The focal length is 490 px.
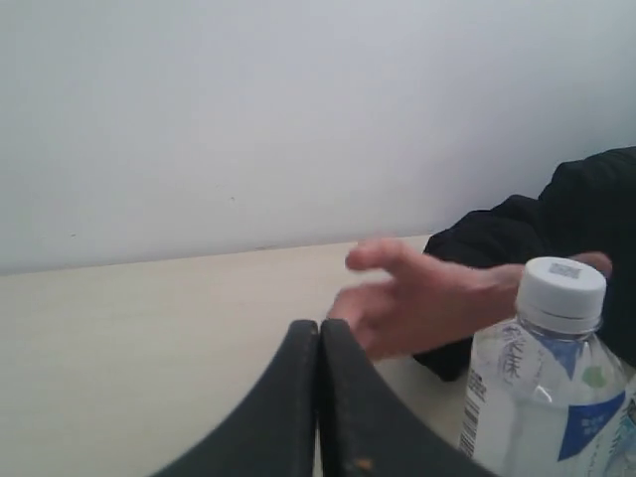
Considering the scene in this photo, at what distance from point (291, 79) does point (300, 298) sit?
0.282 metres

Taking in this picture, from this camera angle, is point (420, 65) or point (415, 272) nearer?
point (415, 272)

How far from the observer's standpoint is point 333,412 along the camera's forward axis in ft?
0.270

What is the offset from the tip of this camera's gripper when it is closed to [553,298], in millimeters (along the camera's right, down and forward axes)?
(102, 1, 96)

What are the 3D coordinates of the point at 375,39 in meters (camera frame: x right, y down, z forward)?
(0.077, -0.235, 0.642)

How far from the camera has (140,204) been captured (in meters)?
0.652

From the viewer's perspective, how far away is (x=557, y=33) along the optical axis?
712mm

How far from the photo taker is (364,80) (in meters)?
0.663

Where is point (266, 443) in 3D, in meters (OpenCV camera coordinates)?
(-0.007, 0.031, 0.068)

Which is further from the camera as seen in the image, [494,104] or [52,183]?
[494,104]

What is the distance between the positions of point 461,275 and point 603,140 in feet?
2.134

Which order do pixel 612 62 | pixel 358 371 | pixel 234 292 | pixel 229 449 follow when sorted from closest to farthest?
1. pixel 229 449
2. pixel 358 371
3. pixel 234 292
4. pixel 612 62

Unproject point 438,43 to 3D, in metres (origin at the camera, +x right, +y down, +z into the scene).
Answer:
(0.166, -0.238, 0.667)

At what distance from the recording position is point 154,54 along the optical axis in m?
0.583

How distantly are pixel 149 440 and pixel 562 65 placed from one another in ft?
2.397

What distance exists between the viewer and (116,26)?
56.1 centimetres

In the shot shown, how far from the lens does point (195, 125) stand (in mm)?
630

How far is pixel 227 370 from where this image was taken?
448 mm

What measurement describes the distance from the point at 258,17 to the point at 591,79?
0.523 m

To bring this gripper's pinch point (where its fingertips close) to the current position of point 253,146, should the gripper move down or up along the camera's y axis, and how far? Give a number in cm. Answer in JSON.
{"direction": "up", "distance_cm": 13.2}

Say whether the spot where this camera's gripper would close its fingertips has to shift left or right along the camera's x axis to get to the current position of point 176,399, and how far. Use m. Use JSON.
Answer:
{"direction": "left", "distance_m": 0.118}

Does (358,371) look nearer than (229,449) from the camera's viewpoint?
No

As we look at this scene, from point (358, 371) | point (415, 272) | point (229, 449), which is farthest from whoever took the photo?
point (415, 272)

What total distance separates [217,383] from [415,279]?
21.3 cm

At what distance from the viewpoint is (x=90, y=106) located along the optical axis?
0.589m

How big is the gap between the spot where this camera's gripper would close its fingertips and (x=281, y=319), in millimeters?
412

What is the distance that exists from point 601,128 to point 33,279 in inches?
34.15
